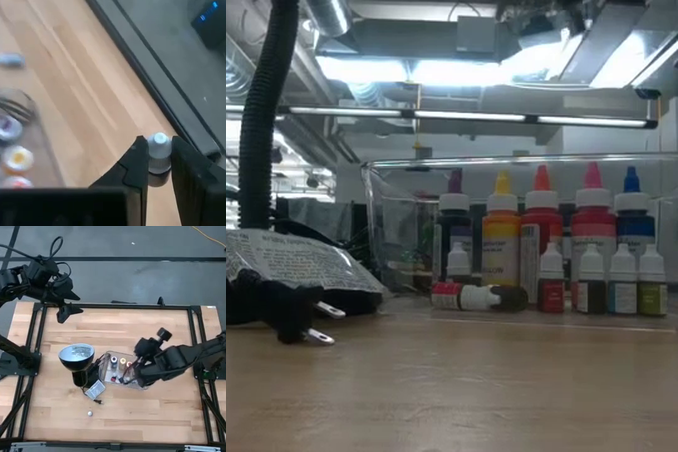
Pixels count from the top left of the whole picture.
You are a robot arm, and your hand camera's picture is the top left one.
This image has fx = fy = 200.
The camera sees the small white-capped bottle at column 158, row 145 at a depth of 9.9 centimetres.
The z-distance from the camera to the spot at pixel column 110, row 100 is 48.7 centimetres.
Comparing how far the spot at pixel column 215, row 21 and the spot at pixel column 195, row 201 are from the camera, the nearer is the spot at pixel column 195, row 201.
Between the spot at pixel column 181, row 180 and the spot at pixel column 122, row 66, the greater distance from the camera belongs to the spot at pixel column 122, row 66.
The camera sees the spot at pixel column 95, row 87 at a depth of 48.5 centimetres.
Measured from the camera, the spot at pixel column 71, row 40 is 51.2 centimetres away.
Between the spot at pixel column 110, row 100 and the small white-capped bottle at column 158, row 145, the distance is 39.1 centimetres.
